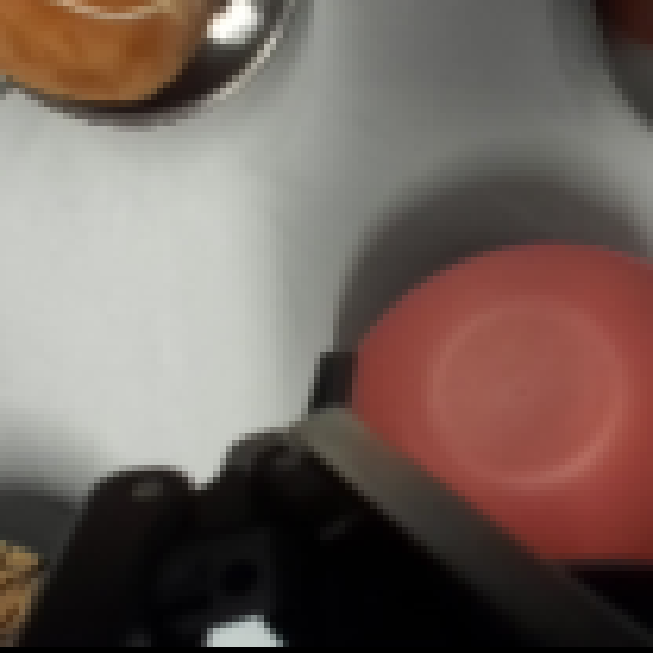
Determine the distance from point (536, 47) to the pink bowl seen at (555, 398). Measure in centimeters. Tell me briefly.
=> Approximately 16.1 centimeters.
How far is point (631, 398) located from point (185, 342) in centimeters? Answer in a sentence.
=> That's roughly 21.0 centimeters.
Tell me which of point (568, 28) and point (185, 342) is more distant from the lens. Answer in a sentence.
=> Point (185, 342) is further away.
